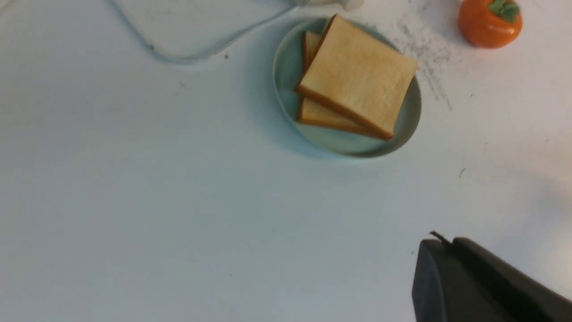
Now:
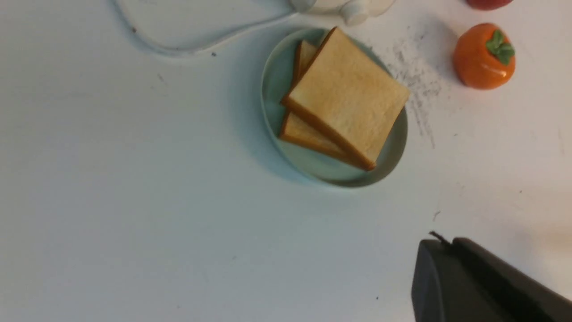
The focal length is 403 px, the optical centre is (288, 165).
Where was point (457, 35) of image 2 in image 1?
[459, 1]
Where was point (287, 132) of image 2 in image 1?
[304, 116]
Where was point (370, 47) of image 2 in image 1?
[373, 26]
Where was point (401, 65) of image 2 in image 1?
[408, 38]
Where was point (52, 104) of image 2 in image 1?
[93, 123]
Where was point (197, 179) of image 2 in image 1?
[228, 172]
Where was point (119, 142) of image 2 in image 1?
[155, 148]
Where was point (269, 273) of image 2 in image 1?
[305, 248]
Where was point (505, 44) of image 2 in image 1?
[508, 2]
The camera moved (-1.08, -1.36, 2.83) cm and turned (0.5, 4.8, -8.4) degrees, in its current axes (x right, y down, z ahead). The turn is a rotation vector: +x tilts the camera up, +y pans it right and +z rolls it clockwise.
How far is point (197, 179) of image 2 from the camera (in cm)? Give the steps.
In image 1: (228, 172)
Lens distortion: small
With the camera's turn undone = (228, 172) rotated by (-0.5, -4.8, 8.4) degrees = (192, 164)
Parallax in y = 164 − 179 = -15 px
Pixels from centre = 164 − 165 = -1 px
Depth = (focal length × move down − pixels from centre × move ahead) ÷ parallax = (403 × (-1.36) − (-1) × 2.83) ÷ (-15) = (-548.08 − (-2.83)) ÷ (-15) = -545.25 ÷ (-15) = 36.4 cm
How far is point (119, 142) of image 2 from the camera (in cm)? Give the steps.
In image 1: (155, 148)
Lens distortion: small
With the camera's turn undone = (155, 148) rotated by (-0.5, -4.8, 8.4) degrees = (120, 129)
Parallax in y = 129 − 142 = -13 px
Pixels from centre = 129 − 165 = -36 px
Depth = (focal length × move down − pixels from centre × move ahead) ÷ parallax = (403 × (-1.36) − (-36) × 2.83) ÷ (-13) = (-548.08 − (-101.88)) ÷ (-13) = -446.2 ÷ (-13) = 34.3 cm
